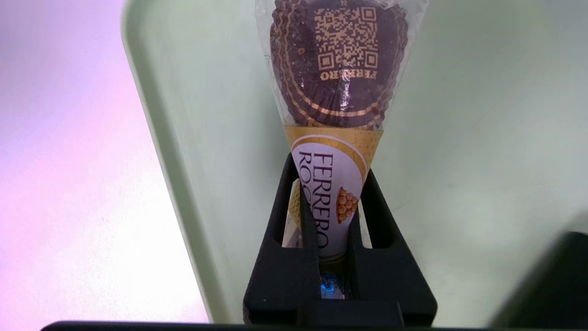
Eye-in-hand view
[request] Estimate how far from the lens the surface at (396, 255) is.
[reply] about 7.1 cm
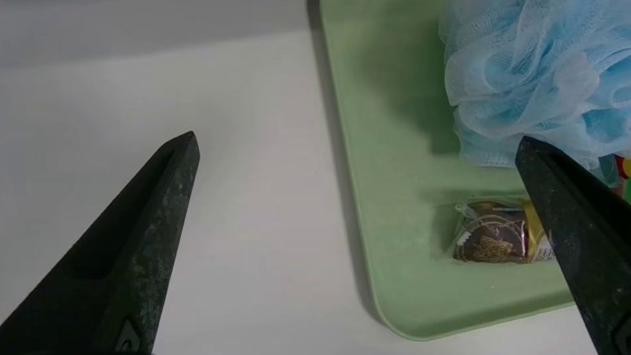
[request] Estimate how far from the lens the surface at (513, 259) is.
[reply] about 27.8 cm
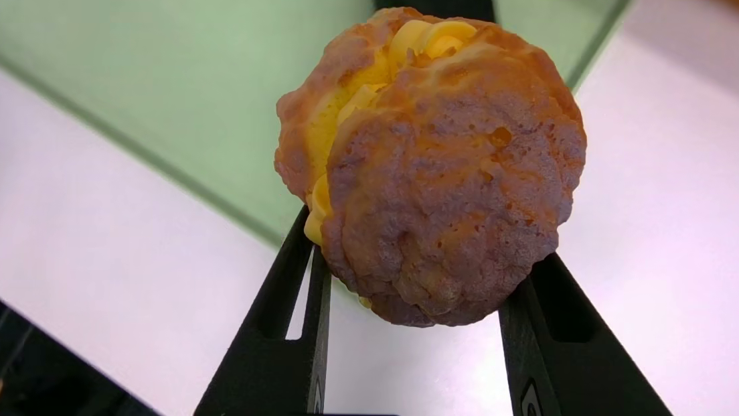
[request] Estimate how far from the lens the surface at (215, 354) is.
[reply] about 28.6 cm
